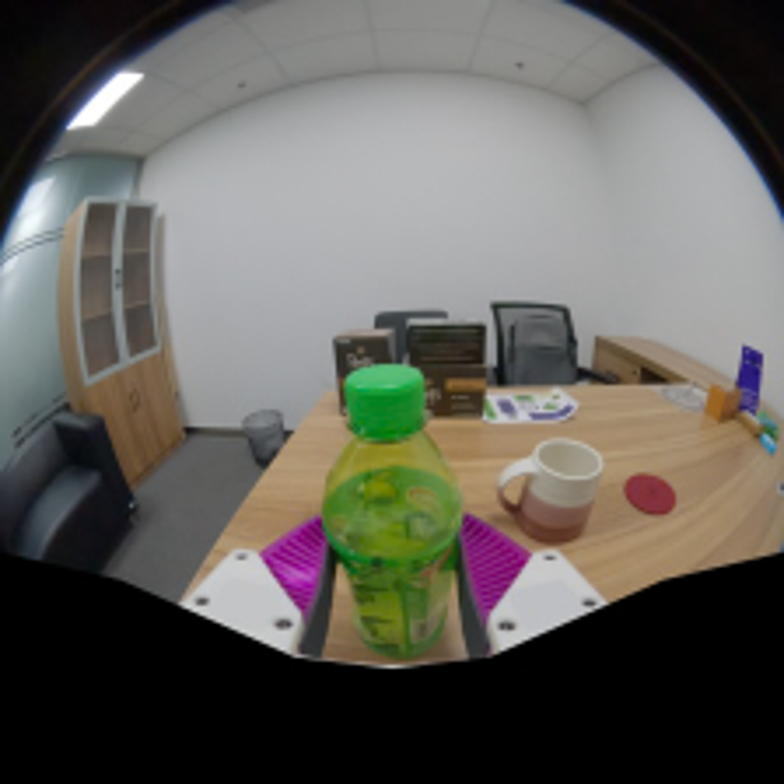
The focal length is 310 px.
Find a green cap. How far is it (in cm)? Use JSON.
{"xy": [386, 400], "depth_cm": 9.0}
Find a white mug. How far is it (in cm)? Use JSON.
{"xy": [554, 484], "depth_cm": 23.2}
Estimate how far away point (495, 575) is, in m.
0.09
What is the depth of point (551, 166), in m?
1.26
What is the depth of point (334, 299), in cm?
166.1
